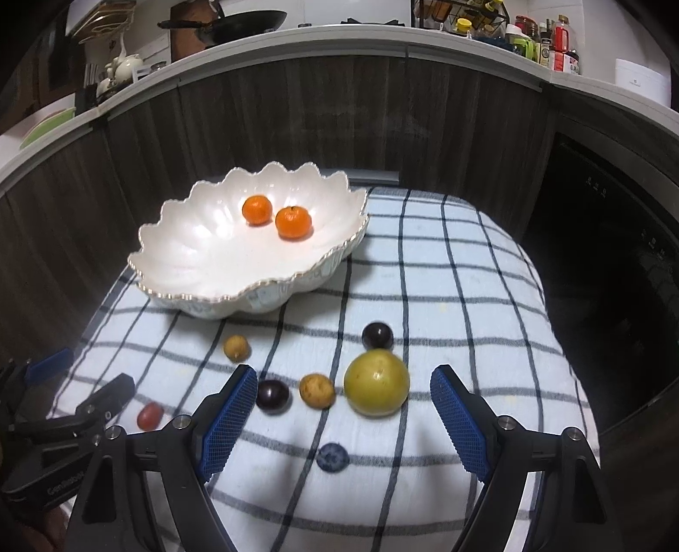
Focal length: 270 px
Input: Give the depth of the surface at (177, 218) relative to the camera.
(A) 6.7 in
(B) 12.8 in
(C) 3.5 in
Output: B
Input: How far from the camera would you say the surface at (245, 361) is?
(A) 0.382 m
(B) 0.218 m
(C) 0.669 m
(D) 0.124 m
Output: B
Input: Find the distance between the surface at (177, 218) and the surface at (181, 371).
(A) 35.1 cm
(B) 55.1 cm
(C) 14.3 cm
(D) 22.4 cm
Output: D
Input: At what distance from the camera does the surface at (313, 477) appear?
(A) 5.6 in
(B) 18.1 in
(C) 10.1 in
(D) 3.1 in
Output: A
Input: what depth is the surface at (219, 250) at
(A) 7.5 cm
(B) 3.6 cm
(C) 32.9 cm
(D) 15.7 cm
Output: C
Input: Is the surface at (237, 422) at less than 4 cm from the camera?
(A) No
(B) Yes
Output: A
